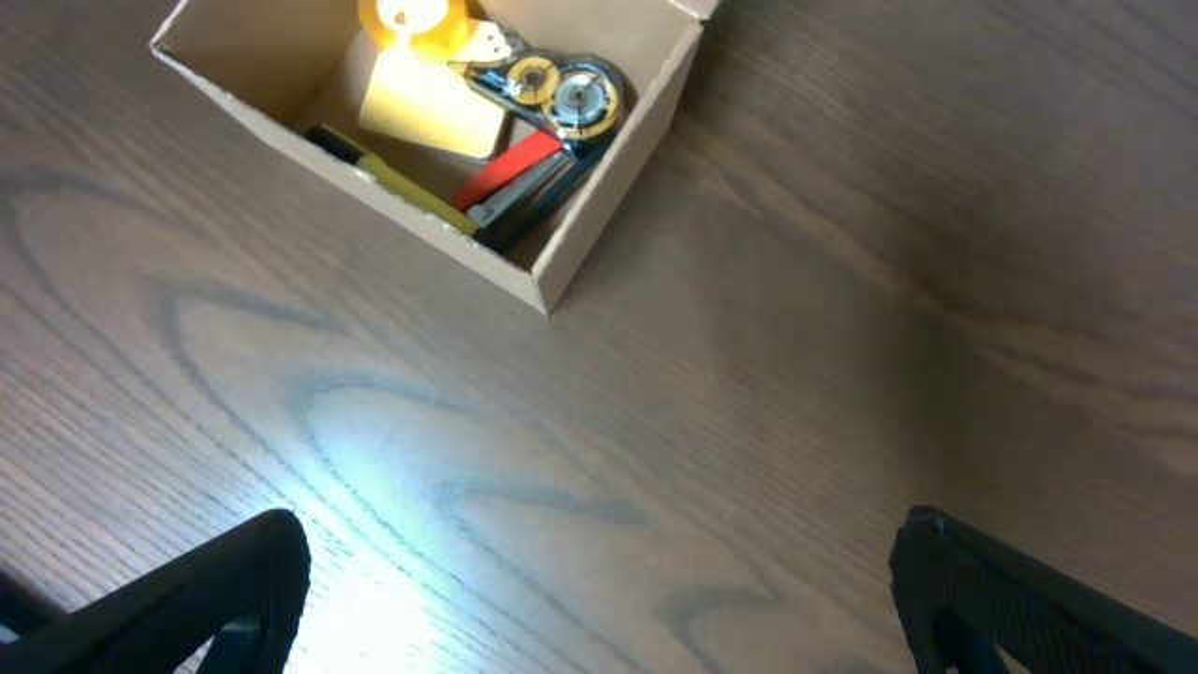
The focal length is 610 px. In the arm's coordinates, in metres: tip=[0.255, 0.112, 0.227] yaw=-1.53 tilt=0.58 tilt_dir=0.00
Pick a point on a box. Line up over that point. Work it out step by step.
Box: at (272, 55)
Going straight down, the gripper lands at: (581, 465)
Offset right in the image ≈ -0.158 m
Offset up in the image ≈ 0.202 m
Image right, in the arm's axes = (cos(yaw), sin(yaw)) = (cos(-1.53), sin(-1.53)) = (0.041, -0.999)
Image up, in the arm's axes = (-sin(yaw), cos(yaw)) = (0.999, 0.041)
Move = offset right × image right + offset up × image up = -0.158 × (0.041, -0.999) + 0.202 × (0.999, 0.041) = (0.195, 0.166) m
Goal = tip + move = (0.255, 0.112) + (0.195, 0.166) = (0.450, 0.278) m
Distance to move = √(0.195² + 0.166²) = 0.256 m
Already lined up (within 0.02 m)? 0.256 ≥ 0.02, so no
